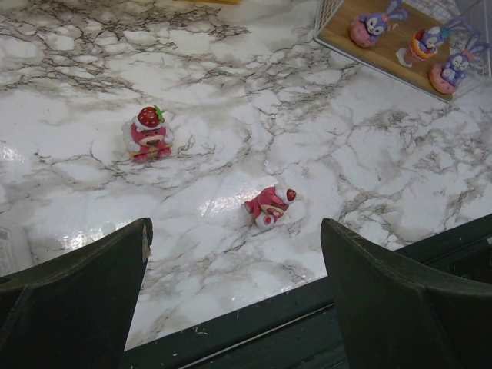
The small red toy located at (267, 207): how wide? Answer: The small red toy located at (267, 207) is roughly 3.8 cm across.
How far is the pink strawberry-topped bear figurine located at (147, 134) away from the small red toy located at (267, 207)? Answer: Going straight from the pink strawberry-topped bear figurine located at (147, 134) to the small red toy located at (267, 207) covers 15.2 cm.
